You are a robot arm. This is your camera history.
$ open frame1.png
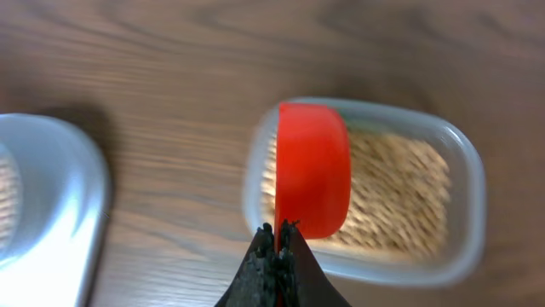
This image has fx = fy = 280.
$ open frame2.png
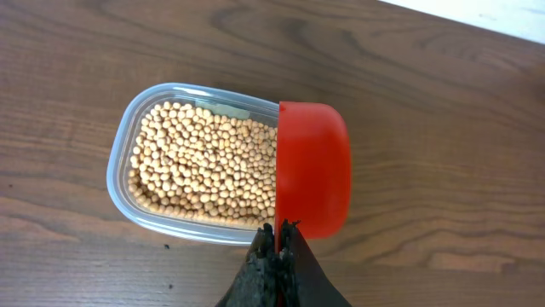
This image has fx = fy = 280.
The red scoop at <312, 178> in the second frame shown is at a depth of 4.0in.
